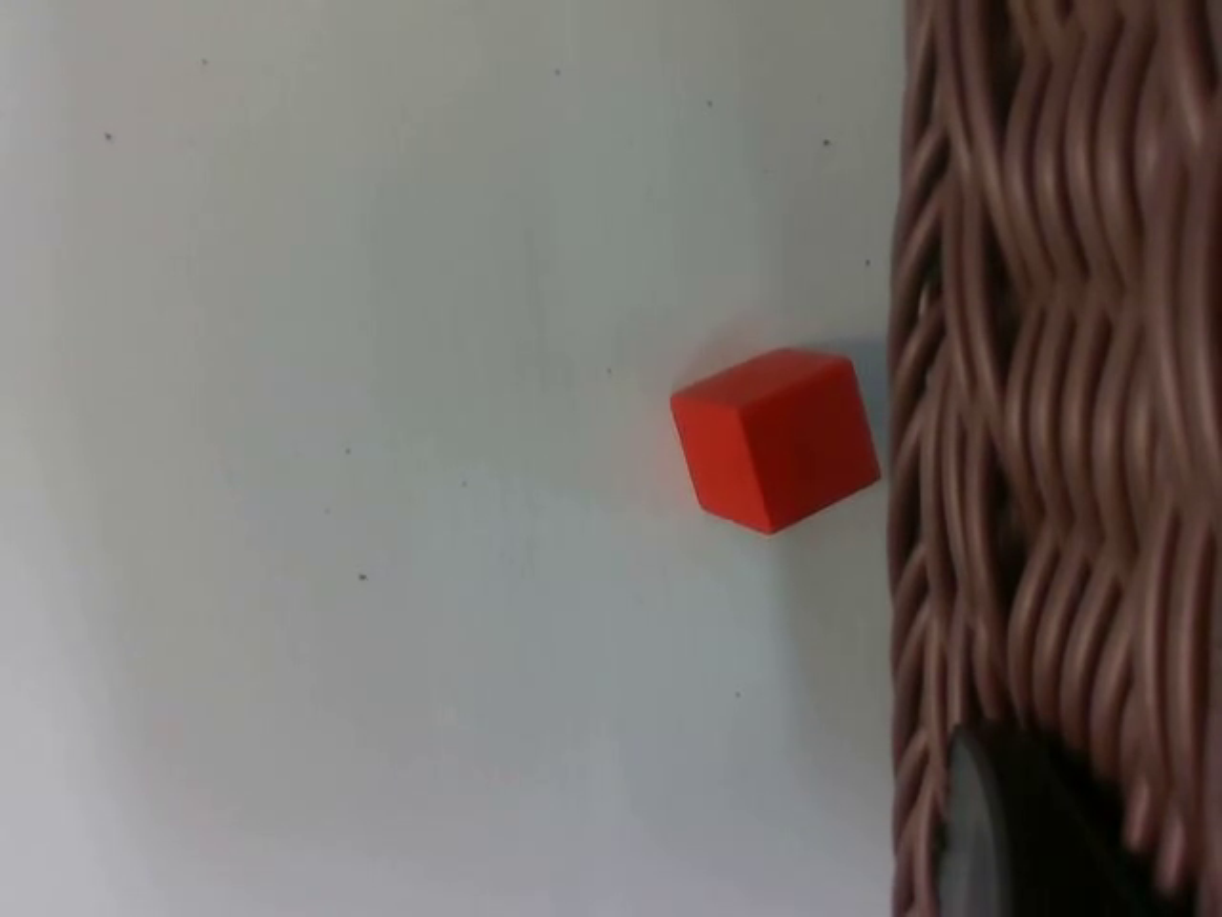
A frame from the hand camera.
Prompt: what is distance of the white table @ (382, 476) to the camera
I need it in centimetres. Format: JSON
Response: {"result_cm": 23.2}

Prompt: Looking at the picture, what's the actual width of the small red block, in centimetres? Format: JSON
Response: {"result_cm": 4.0}

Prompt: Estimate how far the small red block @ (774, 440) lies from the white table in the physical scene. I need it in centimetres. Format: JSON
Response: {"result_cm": 7.8}

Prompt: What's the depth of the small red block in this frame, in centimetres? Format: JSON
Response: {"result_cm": 23.5}

